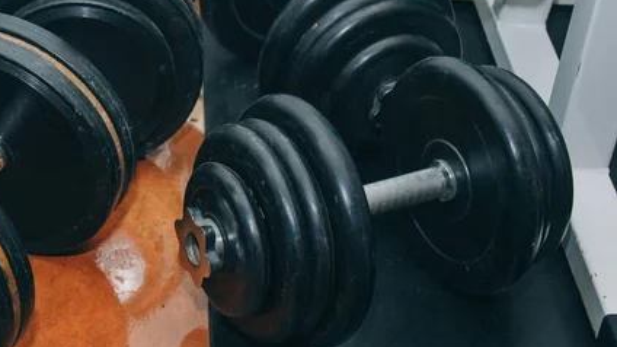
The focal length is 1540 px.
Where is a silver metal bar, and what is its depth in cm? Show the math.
Pixel: (412, 188)
Endpoints: (367, 200), (454, 178)
Size in the image = sqrt((454 - 367)^2 + (200 - 178)^2) = 90 px
Physical size ≈ 8.0 cm
Depth = focal length * physical size / size in the image = 1540 * 8.0 / 90 = 136.9 cm
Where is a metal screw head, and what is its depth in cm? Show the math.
Pixel: (200, 245)
Endpoints: (192, 207), (201, 285)
Size in the image = sqrt((201 - 192)^2 + (285 - 207)^2) = 79 px
Physical size ≈ 6.6 cm
Depth = focal length * physical size / size in the image = 1540 * 6.6 / 79 = 128.7 cm
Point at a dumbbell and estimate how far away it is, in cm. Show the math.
Pixel: (325, 209)
Endpoints: (182, 252), (566, 150)
Size in the image = sqrt((566 - 182)^2 + (252 - 150)^2) = 397 px
Physical size ≈ 34.2 cm
Depth = focal length * physical size / size in the image = 1540 * 34.2 / 397 = 132.7 cm
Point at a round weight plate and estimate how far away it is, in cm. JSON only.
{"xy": [16, 115], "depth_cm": 136.7}
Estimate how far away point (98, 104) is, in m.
1.364
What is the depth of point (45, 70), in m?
1.336
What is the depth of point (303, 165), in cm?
127.9
